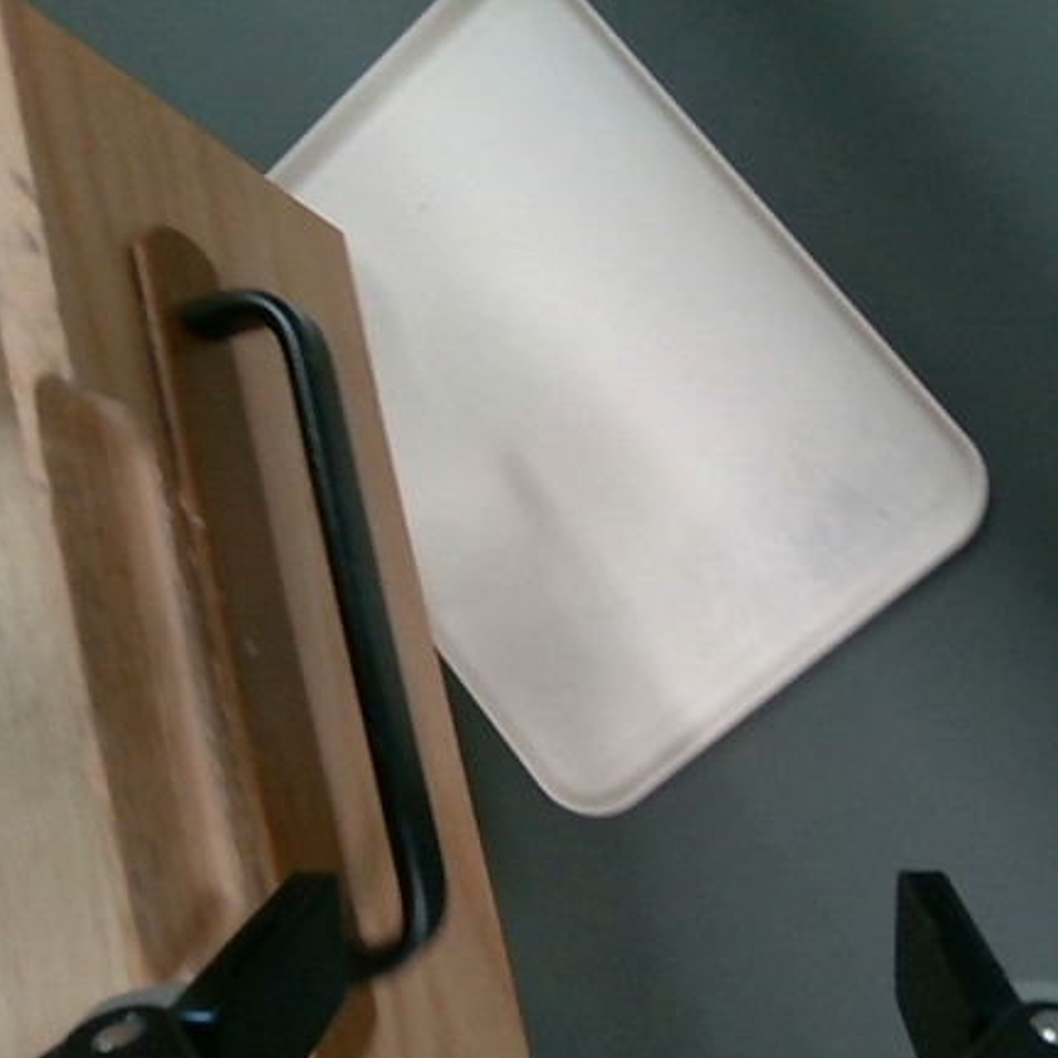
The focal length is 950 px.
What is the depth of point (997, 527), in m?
0.441
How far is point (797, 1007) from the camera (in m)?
0.464
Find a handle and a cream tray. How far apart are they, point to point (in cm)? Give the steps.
Handle: pixel (353, 615), depth ~ 18.7 cm
Cream tray: pixel (660, 397), depth ~ 47.3 cm
Difference across the image ~ 11.1 cm
Depth difference = 47.3 - 18.7 = 28.6 cm
Distance = sqrt(difference across the image**2 + depth difference**2) = sqrt(11.1**2 + 28.6**2) = 30.7 cm
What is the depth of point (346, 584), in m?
0.188
